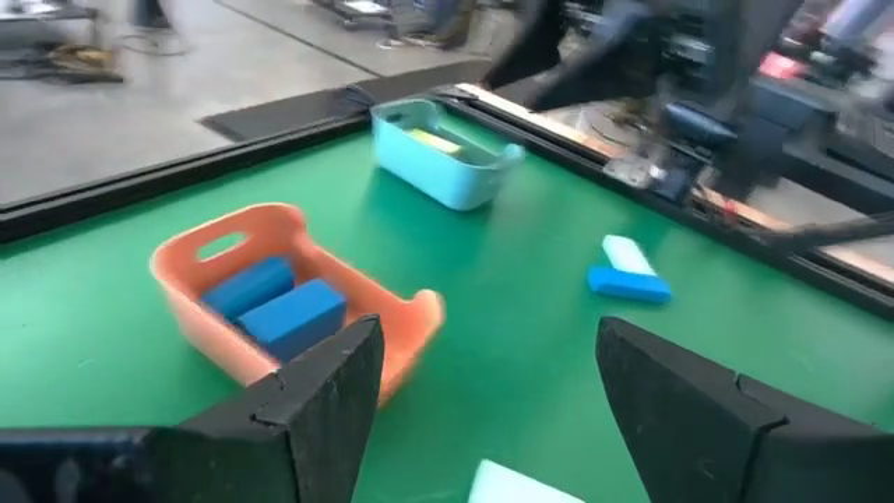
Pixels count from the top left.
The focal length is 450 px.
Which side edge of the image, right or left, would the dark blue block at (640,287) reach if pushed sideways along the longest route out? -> Left.
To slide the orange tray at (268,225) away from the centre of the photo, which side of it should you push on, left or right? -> Right.
